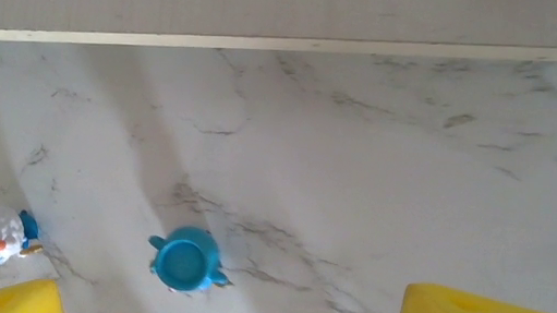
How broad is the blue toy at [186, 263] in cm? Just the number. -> 3.0
